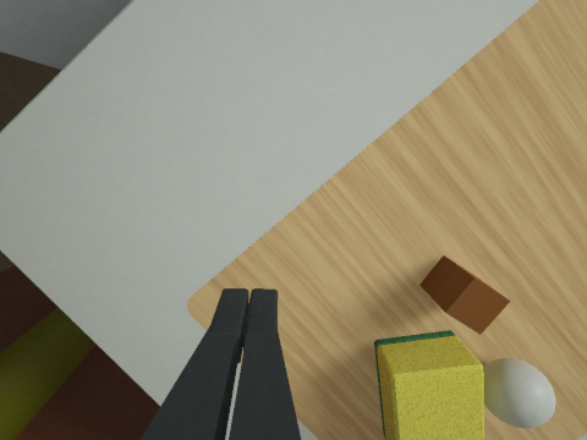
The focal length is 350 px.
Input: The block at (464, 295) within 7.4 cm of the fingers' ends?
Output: No.
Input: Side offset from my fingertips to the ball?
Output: For the ball: 16.2 cm to the right.
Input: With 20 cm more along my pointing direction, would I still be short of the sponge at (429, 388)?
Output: No.
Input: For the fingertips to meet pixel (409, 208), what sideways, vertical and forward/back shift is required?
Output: The move is 9.6 cm to the right, 0.9 cm up and 11.1 cm forward.
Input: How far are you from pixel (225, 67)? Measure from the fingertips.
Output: Approximately 14.9 cm.
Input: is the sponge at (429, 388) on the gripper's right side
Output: Yes.
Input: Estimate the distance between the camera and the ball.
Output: About 21.8 cm from the camera.
